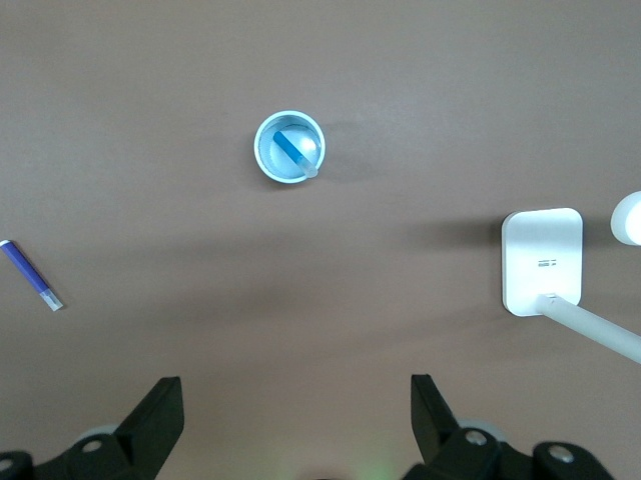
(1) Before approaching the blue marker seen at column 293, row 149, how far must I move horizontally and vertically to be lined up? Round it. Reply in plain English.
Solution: Needs 2 cm left and 14 cm up to point at the blue marker seen at column 293, row 149.
